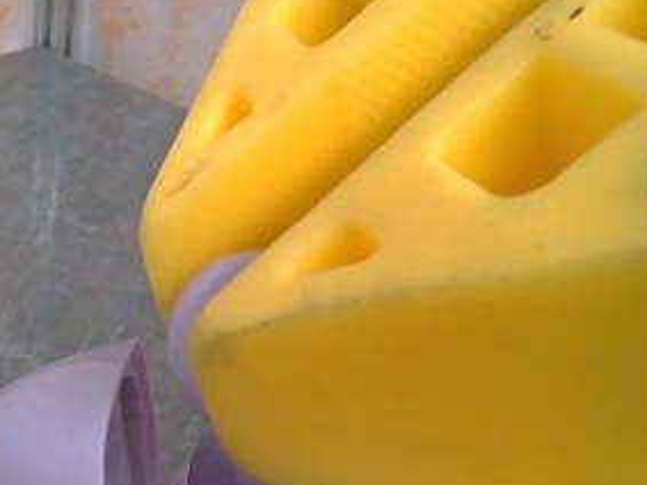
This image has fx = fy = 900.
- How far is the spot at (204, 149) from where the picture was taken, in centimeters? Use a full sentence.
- The distance between the lens and the spot at (204, 149) is 7.7 centimeters.
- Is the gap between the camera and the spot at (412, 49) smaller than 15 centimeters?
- yes
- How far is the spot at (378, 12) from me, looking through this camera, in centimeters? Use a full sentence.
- Relative to the camera, the spot at (378, 12) sits at a depth of 7.7 centimeters.
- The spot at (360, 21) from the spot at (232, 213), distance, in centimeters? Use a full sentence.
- The distance separating the spot at (360, 21) and the spot at (232, 213) is roughly 1.9 centimeters.
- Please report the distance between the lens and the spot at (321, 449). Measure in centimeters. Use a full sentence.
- The spot at (321, 449) is at a depth of 6.7 centimeters.
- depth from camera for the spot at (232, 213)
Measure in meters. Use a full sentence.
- In camera coordinates, the spot at (232, 213) has a depth of 0.076 meters.
